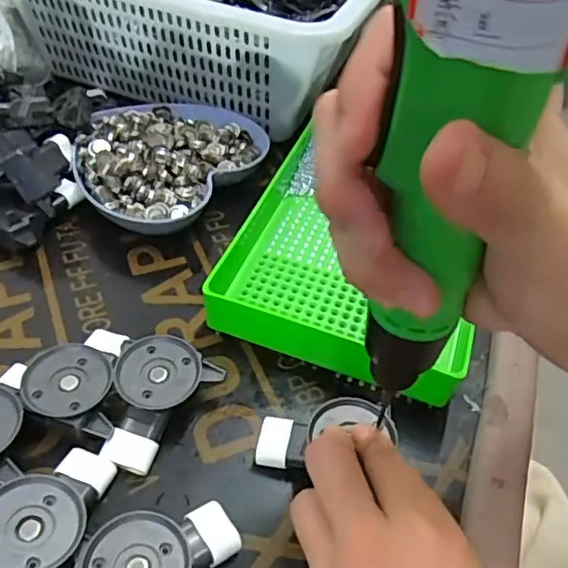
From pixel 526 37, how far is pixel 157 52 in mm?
381

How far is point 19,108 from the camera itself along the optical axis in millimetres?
396

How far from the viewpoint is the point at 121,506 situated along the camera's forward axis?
0.279 meters

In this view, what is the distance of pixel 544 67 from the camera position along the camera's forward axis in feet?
0.424

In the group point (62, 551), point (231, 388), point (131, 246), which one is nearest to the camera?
point (62, 551)

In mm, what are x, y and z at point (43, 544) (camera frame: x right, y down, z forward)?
(-98, 107, 241)

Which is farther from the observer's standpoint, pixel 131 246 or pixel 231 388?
pixel 131 246

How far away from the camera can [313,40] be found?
15.12 inches

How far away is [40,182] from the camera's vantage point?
378mm

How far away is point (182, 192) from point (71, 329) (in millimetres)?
119

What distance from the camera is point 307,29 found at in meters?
0.383

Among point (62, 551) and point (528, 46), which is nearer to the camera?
point (528, 46)

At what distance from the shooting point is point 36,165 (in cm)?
37.7

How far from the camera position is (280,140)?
0.483 m

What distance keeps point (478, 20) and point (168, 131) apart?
0.346 meters

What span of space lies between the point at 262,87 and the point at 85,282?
0.195 meters

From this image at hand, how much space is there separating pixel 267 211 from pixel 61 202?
0.463ft

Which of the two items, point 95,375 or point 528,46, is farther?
point 95,375

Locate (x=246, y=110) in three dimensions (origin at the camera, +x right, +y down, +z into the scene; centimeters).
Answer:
(-3.0, -13.7, 46.5)

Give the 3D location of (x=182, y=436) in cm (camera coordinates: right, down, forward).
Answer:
(-5.3, 8.0, 31.0)

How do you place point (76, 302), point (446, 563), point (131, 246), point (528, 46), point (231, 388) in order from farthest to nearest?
point (131, 246), point (76, 302), point (231, 388), point (446, 563), point (528, 46)

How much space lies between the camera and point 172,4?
393mm

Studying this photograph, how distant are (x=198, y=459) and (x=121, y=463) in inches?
1.51
